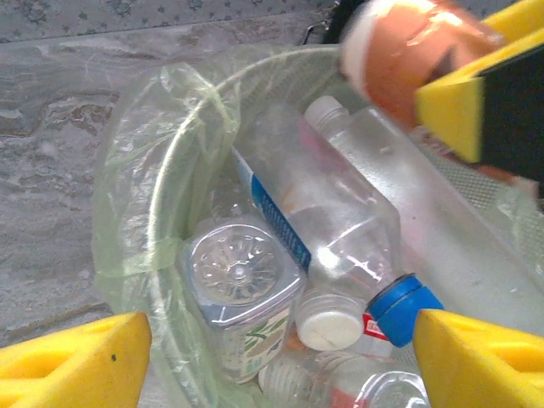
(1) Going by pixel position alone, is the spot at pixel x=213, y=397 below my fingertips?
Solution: yes
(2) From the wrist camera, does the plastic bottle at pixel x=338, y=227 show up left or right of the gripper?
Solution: right
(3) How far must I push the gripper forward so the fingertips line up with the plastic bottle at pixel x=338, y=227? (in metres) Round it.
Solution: 0.07 metres
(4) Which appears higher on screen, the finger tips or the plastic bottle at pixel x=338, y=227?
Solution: the plastic bottle at pixel x=338, y=227
